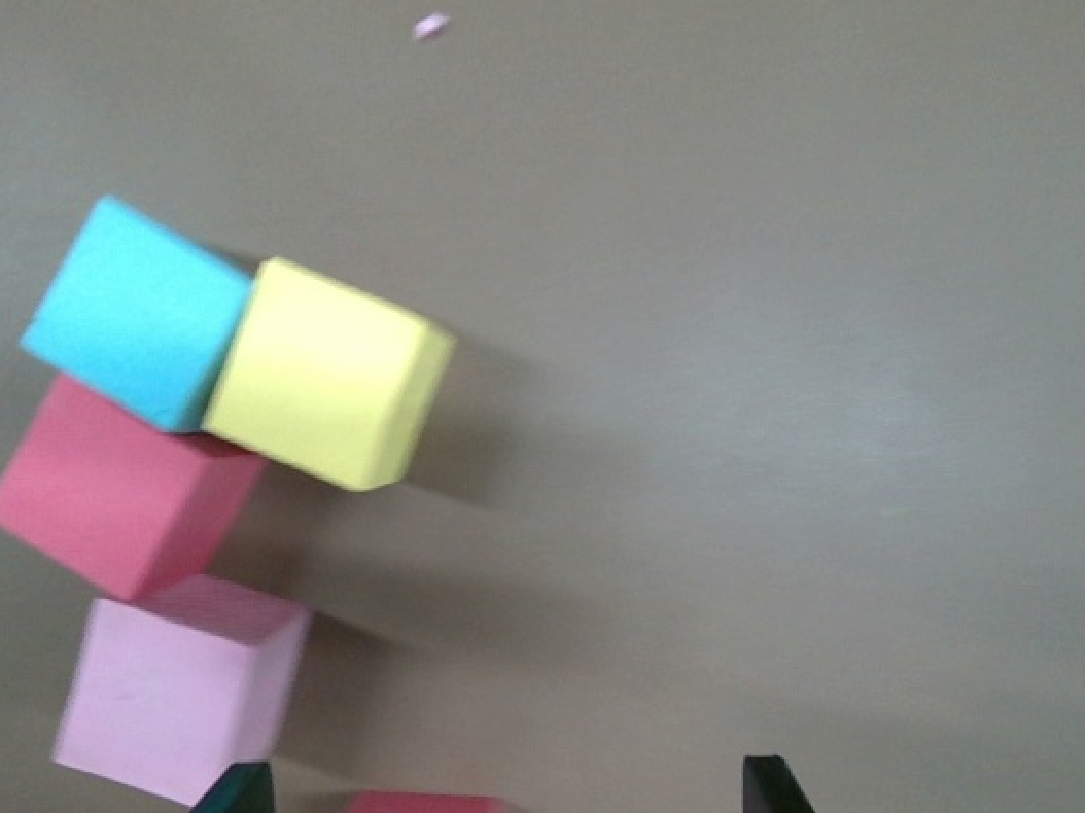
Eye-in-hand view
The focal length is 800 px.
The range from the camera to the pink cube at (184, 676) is 277 mm.
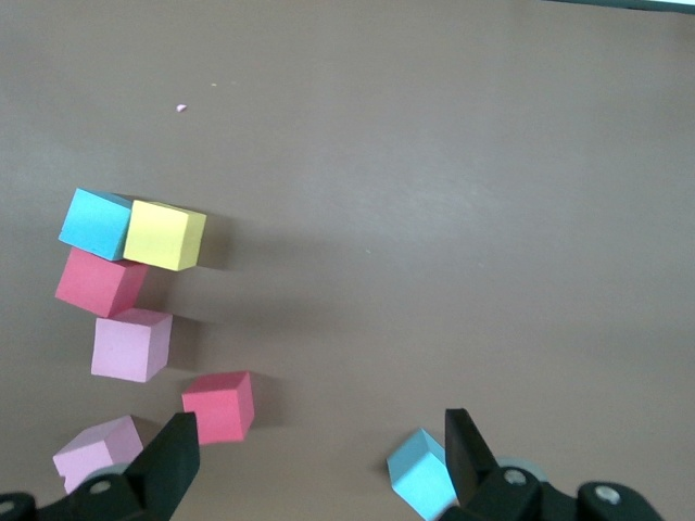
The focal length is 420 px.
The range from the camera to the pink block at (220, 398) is 454 mm.
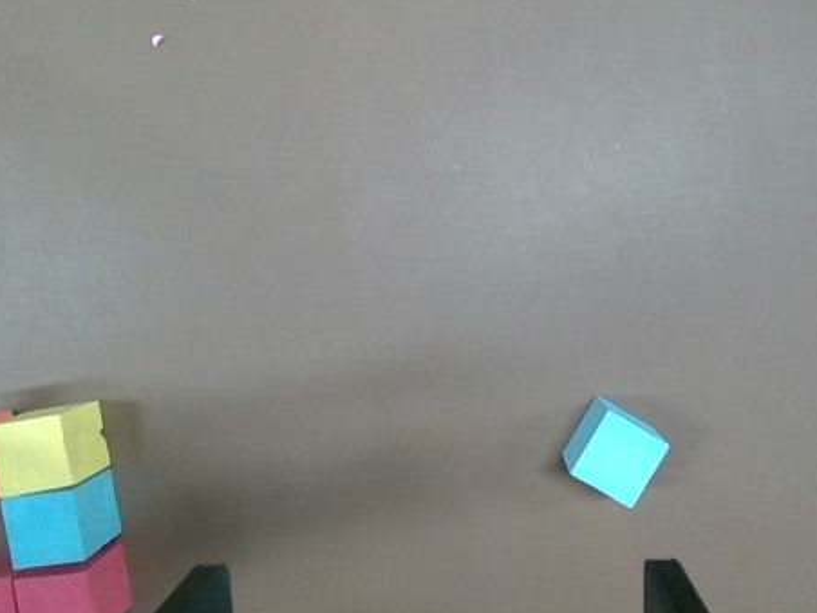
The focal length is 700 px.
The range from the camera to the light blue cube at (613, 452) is 555 mm.
